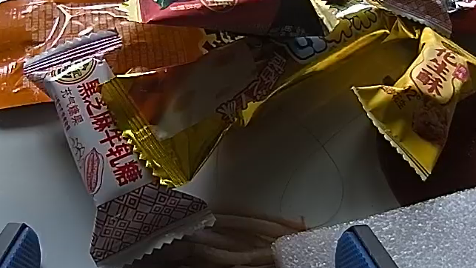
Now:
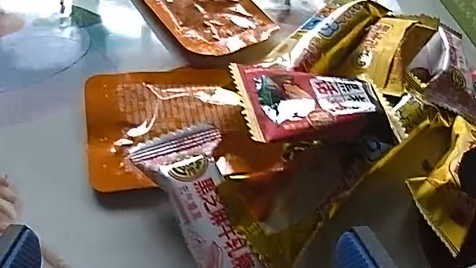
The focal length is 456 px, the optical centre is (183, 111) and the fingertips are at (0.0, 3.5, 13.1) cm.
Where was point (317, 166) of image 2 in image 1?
[225, 60]
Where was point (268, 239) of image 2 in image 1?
[160, 145]
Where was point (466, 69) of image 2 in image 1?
out of view
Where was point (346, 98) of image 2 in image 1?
out of view
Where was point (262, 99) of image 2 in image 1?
out of view
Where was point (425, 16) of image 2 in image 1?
out of view
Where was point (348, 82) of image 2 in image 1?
out of view
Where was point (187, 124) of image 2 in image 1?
[89, 34]
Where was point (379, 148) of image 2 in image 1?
[311, 45]
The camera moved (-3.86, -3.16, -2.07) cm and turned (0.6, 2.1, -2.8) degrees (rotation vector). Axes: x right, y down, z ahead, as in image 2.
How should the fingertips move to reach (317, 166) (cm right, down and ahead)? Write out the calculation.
Same point in image 1: (225, 60)
Lens distortion: small
Corrected for the turn = (225, 60) rotated by (-0.6, -2.1, 2.8) degrees = (210, 67)
Disparity in x = 210 - 317 = -107 px
Pixels from centre = 210 - 183 = 27 px
Depth = (focal length × move right - pixels from centre × move ahead) / disparity = (456 × (-3.86) - 27 × (-2.07)) / (-107) = (-1760.16 - (-55.89)) / (-107) = -1704.27 / (-107) = 15.9 cm
Right of the camera ≈ 4.9 cm
Down from the camera ≈ 2.0 cm
Offset = (right, down, depth) - fingertips = (4.9, 2.0, 15.9) - (0.0, 3.5, 13.1) = (4.9, -1.5, 2.8) cm
Between the fingers? no
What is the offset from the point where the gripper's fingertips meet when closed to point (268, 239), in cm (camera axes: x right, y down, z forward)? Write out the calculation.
Same point in image 1: (160, 145)
Lens distortion: small
Corrected for the turn = (160, 145) rotated by (-0.6, -2.1, 2.8) degrees = (141, 148)
Disparity in x = 141 - 268 = -127 px
Pixels from centre = 141 - 183 = -42 px
Depth = (focal length × move right - pixels from centre × move ahead) / disparity = (456 × (-3.86) - (-42) × (-2.07)) / (-127) = (-1760.16 - 86.94) / (-127) = -1847.1 / (-127) = 14.5 cm
Right of the camera ≈ 2.8 cm
Down from the camera ≈ 4.3 cm
Offset = (right, down, depth) - fingertips = (2.8, 4.3, 14.5) - (0.0, 3.5, 13.1) = (2.8, 0.8, 1.4) cm
Between the fingers? maybe
